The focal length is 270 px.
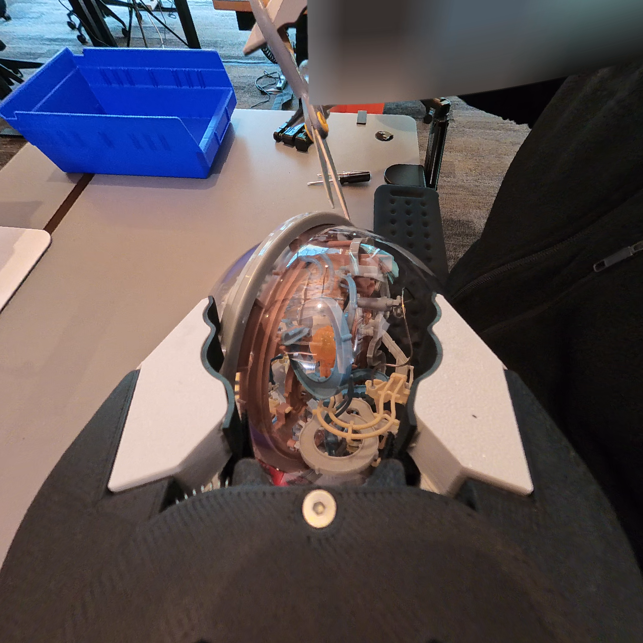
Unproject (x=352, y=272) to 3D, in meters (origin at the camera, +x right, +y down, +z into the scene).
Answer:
(0.017, -0.027, 0.151)

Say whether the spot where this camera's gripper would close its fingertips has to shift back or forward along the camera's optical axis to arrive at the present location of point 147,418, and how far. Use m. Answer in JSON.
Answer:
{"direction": "back", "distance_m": 0.082}

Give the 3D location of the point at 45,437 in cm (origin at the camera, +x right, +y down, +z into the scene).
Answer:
(-29.5, 12.4, 28.8)

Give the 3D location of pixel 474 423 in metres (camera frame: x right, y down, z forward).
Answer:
(0.039, 0.026, 0.068)

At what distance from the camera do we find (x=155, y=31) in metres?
2.523

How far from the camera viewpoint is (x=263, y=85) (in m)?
2.125

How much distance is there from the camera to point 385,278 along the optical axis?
6.20 inches

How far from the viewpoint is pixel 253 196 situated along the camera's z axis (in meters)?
0.453

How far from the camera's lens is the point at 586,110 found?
191 millimetres

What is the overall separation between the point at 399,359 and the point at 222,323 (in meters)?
0.096

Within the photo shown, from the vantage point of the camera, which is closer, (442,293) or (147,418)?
(147,418)

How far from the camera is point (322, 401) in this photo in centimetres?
13.6

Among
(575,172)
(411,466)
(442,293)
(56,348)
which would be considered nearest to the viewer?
(411,466)

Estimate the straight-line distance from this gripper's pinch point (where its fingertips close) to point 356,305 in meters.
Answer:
0.021

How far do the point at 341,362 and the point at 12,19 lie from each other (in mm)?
5138

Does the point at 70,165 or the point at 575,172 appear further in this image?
the point at 70,165

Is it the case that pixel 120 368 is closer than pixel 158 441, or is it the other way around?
pixel 158 441

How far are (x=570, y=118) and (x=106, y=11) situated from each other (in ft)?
13.405

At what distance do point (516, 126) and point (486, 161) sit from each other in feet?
1.641

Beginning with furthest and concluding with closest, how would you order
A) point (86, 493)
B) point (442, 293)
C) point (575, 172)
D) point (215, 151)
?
point (215, 151) → point (575, 172) → point (442, 293) → point (86, 493)

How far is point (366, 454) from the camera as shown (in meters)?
0.132

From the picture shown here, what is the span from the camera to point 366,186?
1.513 feet

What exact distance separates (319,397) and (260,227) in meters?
0.356

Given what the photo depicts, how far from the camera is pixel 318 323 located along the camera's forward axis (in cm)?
13.5

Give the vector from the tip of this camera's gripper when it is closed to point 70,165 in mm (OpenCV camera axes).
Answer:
(-436, -255, 317)

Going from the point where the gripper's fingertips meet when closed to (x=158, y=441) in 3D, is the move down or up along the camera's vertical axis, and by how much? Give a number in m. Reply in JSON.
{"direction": "down", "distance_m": 0.044}

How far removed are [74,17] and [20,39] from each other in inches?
20.67
